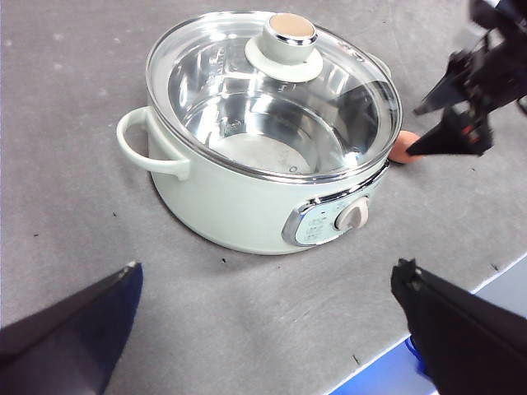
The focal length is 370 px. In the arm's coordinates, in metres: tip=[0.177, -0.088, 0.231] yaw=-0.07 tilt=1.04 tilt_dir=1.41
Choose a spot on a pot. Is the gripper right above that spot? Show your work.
Pot: pixel (263, 140)
Spot straight below the gripper: below the picture
Gap right in the picture ~ 0.025 m
Gap up in the picture ~ 0.295 m
Picture right, in the arm's axes = (cos(yaw), sin(yaw)) = (cos(-0.07), sin(-0.07)) = (0.998, -0.070)
Picture up, in the arm's axes = (-sin(yaw), cos(yaw)) = (0.070, 0.998)
Move = gap right * picture right + gap up * picture up = 0.025 * (0.998, -0.070) + 0.295 * (0.070, 0.998) = (0.046, 0.293) m
Goal = tip + move = (0.177, -0.088) + (0.046, 0.293) = (0.223, 0.205) m
Length of the move = sqrt(0.046**2 + 0.293**2) = 0.297 m
Lined up (within 0.02 m)? 0.297 >= 0.02, so no
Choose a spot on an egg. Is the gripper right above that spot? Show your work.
Egg: pixel (403, 148)
Spot straight below the gripper: below the picture
Gap right in the picture ~ 0.207 m
Gap up in the picture ~ 0.294 m
Picture right, in the arm's axes = (cos(yaw), sin(yaw)) = (cos(-0.07), sin(-0.07)) = (0.998, -0.070)
Picture up, in the arm's axes = (-sin(yaw), cos(yaw)) = (0.070, 0.998)
Move = gap right * picture right + gap up * picture up = 0.207 * (0.998, -0.070) + 0.294 * (0.070, 0.998) = (0.227, 0.279) m
Goal = tip + move = (0.177, -0.088) + (0.227, 0.279) = (0.404, 0.191) m
Length of the move = sqrt(0.227**2 + 0.279**2) = 0.360 m
Lined up (within 0.02 m)? 0.360 >= 0.02, so no
